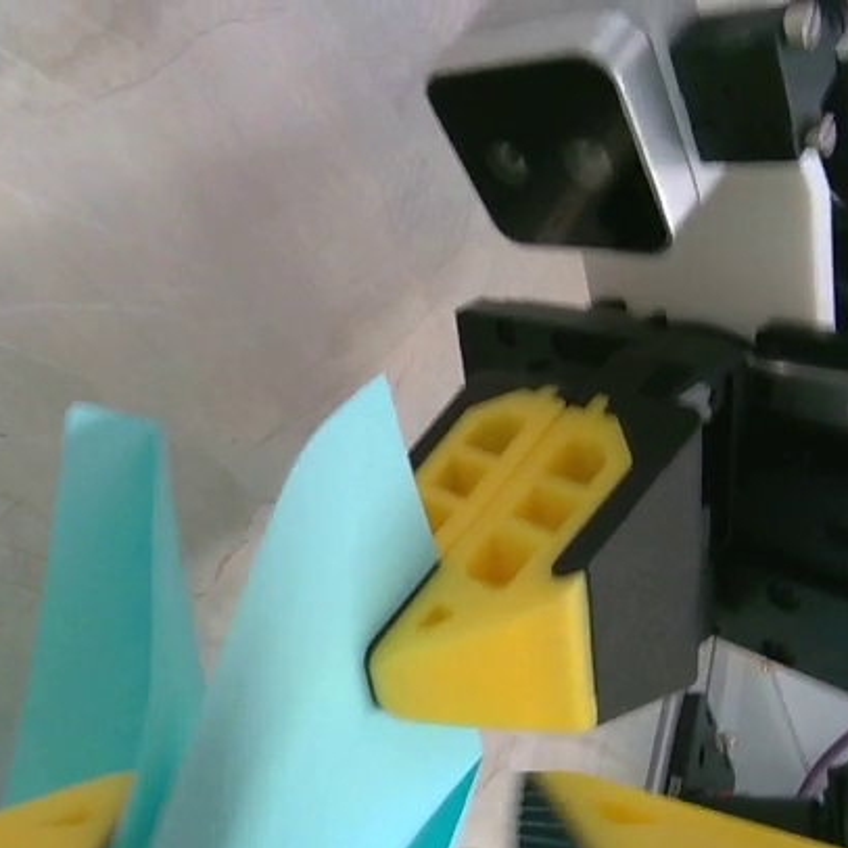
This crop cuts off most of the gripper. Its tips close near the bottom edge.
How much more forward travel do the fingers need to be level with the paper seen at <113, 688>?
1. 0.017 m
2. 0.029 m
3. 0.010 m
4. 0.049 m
4
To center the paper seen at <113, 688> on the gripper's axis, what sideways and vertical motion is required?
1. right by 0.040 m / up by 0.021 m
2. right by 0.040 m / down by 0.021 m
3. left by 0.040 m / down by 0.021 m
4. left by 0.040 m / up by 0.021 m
3
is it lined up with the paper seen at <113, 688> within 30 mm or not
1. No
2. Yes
1
